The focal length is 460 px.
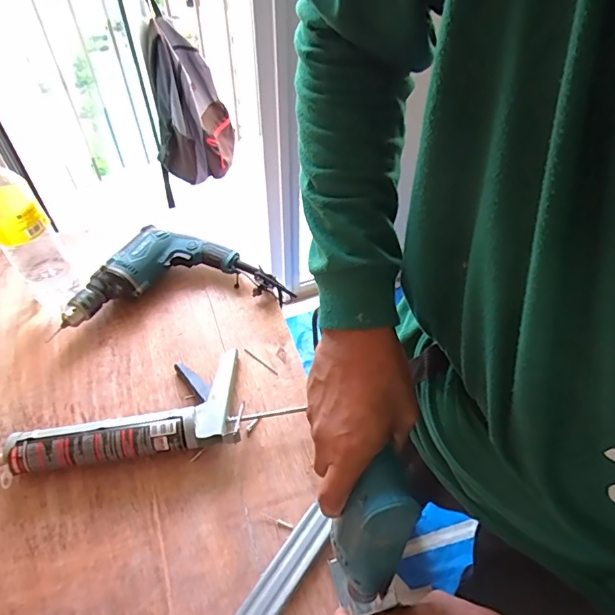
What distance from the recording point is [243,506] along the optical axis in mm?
576

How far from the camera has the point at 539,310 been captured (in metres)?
0.23

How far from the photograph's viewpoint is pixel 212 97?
5.102 ft

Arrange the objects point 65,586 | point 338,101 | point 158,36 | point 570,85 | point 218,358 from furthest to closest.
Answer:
point 158,36
point 218,358
point 65,586
point 338,101
point 570,85

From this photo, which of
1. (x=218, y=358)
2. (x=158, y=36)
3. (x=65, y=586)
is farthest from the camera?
(x=158, y=36)

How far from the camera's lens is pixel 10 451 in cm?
55.5

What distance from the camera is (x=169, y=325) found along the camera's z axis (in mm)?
744

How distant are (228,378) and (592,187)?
53.7cm

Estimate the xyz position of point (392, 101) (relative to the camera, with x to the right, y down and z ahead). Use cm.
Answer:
(6.4, -15.6, 34.8)

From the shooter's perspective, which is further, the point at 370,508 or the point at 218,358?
the point at 218,358

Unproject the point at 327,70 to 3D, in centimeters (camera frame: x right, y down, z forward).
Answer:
(1.4, -17.2, 33.2)

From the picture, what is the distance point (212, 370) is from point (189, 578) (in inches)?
10.59

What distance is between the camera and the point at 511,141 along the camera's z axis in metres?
0.21

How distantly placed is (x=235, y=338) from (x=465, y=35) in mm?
590

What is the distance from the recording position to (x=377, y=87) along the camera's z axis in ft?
1.10

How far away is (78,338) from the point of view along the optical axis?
28.30 inches

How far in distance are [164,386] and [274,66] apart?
78.3cm

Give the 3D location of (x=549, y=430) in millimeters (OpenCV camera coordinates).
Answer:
(141, 71, 275)

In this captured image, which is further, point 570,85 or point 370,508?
point 370,508

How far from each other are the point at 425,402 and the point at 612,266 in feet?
0.78

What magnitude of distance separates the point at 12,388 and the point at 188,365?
25.8 centimetres

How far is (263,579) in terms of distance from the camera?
1.699 feet

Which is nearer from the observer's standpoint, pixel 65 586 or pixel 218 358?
pixel 65 586
